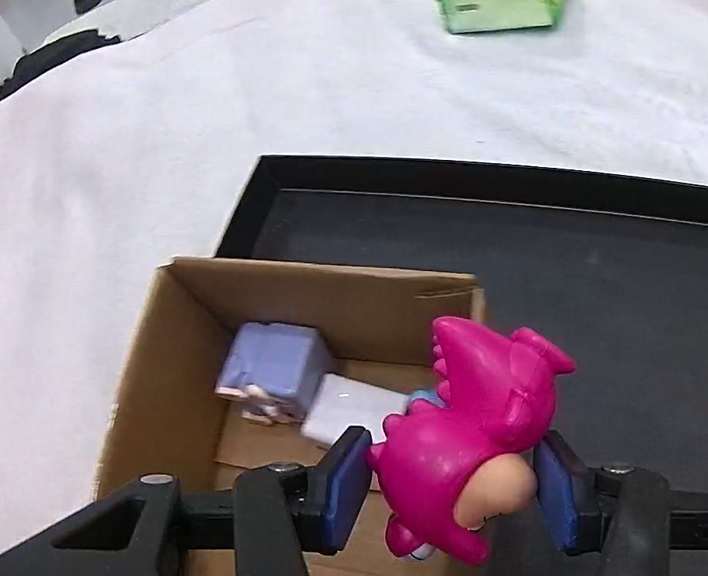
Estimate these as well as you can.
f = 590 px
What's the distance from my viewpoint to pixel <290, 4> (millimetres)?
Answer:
About 571 mm.
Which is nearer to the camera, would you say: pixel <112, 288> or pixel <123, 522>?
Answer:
Pixel <123, 522>.
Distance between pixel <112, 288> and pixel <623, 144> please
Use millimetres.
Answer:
About 391 mm.
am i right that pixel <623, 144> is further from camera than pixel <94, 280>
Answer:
No.
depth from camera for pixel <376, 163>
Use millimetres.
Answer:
About 363 mm.
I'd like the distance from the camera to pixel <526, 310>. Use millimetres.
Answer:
About 324 mm.
